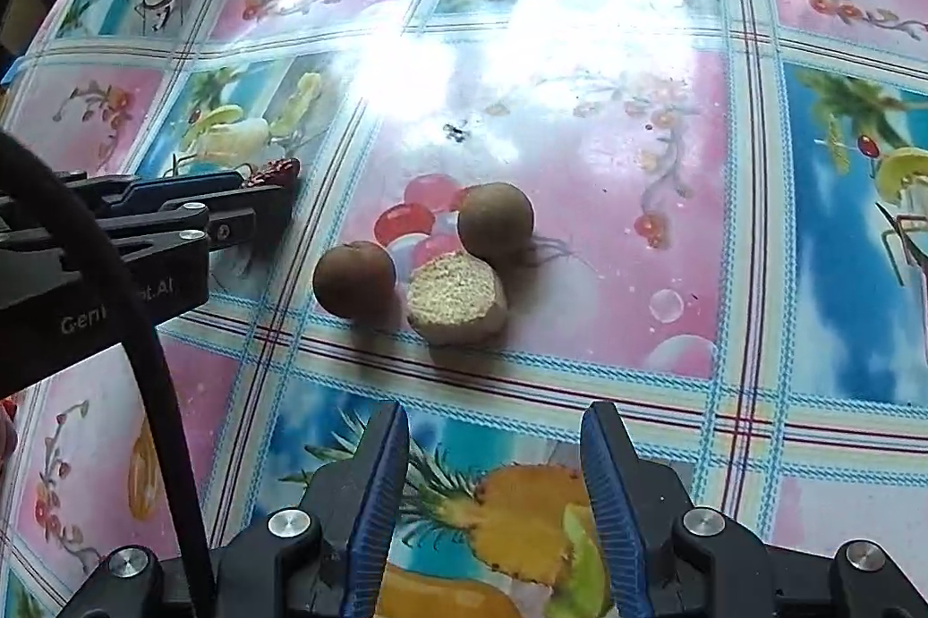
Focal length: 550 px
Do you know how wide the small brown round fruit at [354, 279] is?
2.5 cm
